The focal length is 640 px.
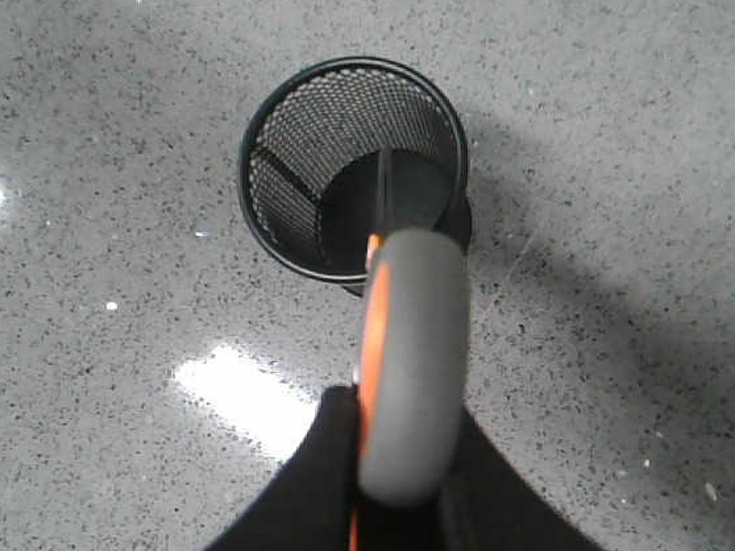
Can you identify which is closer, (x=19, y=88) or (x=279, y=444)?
(x=279, y=444)

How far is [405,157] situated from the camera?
1.056 feet

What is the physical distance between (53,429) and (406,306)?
333 mm

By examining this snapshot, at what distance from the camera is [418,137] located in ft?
0.99

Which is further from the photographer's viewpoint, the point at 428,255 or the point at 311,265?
the point at 311,265

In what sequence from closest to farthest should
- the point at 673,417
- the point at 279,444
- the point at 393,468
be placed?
1. the point at 393,468
2. the point at 673,417
3. the point at 279,444

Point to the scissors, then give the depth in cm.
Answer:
(407,363), 7.3 cm

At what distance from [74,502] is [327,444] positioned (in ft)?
0.99

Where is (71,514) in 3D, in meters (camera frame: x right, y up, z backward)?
(-0.150, -0.121, -0.341)

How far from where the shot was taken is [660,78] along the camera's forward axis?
0.32 metres

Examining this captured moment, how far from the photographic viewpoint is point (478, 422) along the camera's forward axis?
1.013 ft

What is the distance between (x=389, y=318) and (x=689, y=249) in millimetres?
274

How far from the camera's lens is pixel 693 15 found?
0.32m

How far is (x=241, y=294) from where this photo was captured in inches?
13.50

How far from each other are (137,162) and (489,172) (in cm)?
19.6

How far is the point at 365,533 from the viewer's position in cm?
8.3

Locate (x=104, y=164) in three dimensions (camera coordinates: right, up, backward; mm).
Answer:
(-149, 63, -372)

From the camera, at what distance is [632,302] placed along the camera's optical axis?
0.30 metres
